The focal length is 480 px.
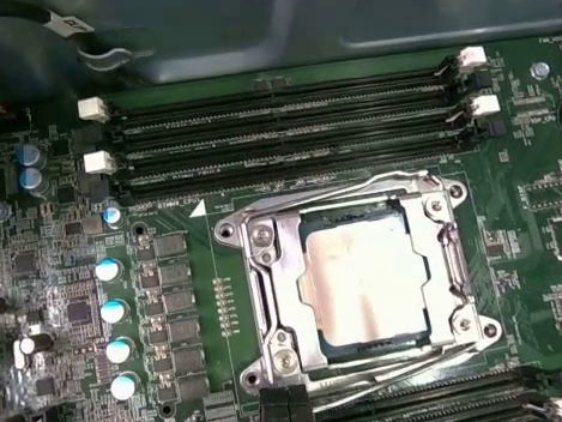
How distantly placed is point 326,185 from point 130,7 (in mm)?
94

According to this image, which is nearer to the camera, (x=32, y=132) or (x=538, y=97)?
(x=32, y=132)

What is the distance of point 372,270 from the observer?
178 mm

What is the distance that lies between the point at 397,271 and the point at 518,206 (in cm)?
6.3

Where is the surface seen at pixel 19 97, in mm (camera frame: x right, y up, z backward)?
(-100, 43, -176)

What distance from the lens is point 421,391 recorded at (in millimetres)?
177

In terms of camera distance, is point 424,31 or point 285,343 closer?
point 285,343

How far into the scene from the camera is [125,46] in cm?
16.6

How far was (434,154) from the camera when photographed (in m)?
0.196

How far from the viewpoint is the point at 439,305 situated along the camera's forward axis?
0.180 metres

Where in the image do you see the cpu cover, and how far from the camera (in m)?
(283, 290), 0.174 m

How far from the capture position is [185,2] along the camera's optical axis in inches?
5.89

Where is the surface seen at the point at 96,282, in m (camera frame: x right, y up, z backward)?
(-0.068, -0.026, -0.171)

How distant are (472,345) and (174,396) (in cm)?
11.4

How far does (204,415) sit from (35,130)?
125 millimetres

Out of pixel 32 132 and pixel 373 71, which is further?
pixel 373 71

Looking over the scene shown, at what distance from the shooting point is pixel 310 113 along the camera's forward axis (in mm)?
193

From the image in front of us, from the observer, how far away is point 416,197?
0.188 meters

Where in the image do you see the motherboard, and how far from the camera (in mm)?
(175, 242), 171 mm
